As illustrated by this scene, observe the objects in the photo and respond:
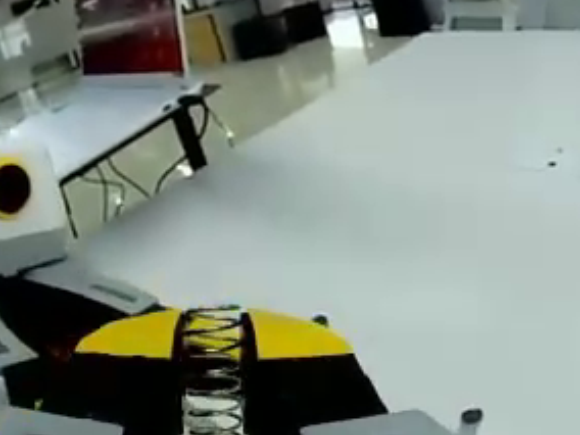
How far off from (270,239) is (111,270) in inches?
7.58

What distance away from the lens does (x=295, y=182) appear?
577 mm

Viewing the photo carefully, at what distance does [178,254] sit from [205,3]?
5.24 m

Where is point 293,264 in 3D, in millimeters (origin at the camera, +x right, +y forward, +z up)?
(4, 432, -47)

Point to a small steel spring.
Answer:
(217,409)

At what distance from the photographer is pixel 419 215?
44.6 centimetres

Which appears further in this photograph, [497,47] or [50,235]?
[497,47]

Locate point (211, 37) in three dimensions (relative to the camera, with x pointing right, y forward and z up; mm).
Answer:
(-966, 5104, 2282)

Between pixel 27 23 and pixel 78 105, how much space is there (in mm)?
4888

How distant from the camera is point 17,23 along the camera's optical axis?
400.9 cm

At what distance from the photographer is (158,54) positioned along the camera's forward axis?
52.7 cm

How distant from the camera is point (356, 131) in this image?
2.185 feet

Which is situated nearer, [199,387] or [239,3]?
[199,387]

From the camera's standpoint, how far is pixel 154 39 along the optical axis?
525 mm

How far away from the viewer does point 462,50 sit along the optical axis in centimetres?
88.8

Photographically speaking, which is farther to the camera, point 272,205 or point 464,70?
point 464,70

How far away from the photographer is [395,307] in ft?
1.15

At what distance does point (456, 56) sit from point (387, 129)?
1.241ft
